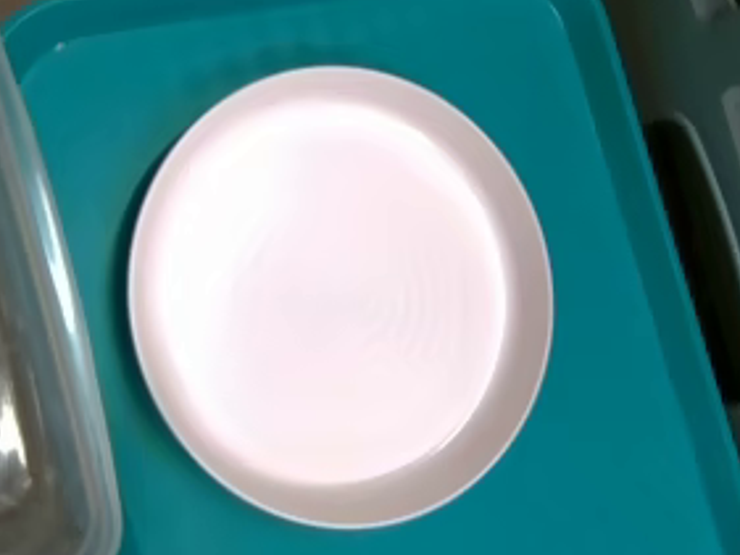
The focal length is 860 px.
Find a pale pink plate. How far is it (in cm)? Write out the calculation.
Position in the image: (343, 266)
Edges: (341, 69), (341, 527)
Apparent size = 527 - 69 = 458 px
Actual size ~ 18.5 cm
Distance = focal length * actual size / apparent size = 860 * 18.5 / 458 = 34.7 cm
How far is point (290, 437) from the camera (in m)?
0.341
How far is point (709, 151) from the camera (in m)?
0.418
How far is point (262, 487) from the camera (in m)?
0.328
